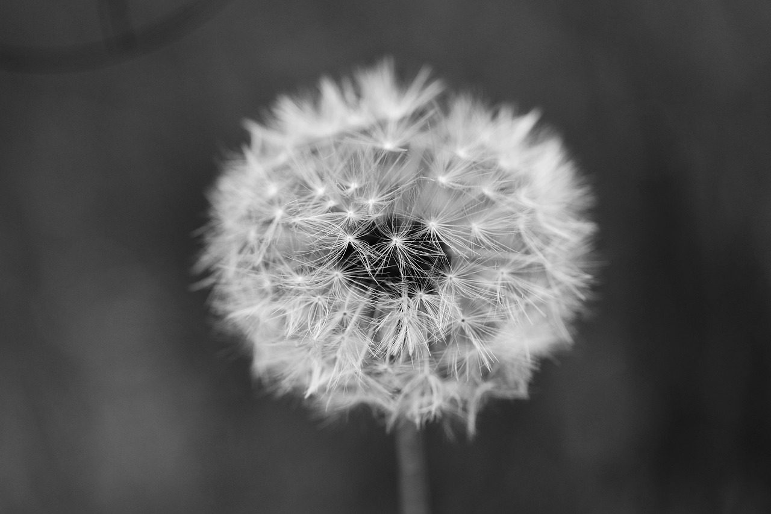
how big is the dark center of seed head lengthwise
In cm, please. 1.2 centimetres
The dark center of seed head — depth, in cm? 7.0 centimetres
